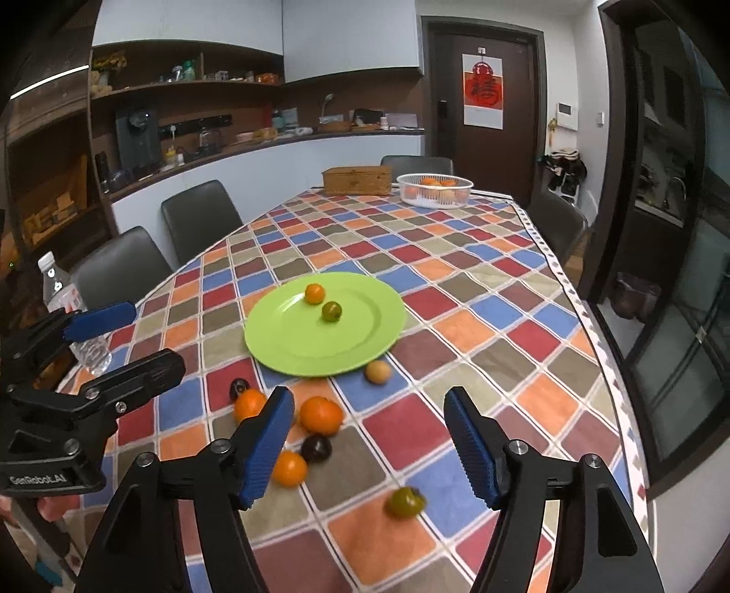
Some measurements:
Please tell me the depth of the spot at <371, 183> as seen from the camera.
95.7 centimetres
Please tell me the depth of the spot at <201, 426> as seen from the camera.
25.5 centimetres
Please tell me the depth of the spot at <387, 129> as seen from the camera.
178.7 centimetres
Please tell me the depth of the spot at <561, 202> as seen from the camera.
59.7 centimetres
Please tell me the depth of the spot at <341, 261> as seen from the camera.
54.3 centimetres
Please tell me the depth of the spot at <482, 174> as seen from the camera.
207.0 centimetres
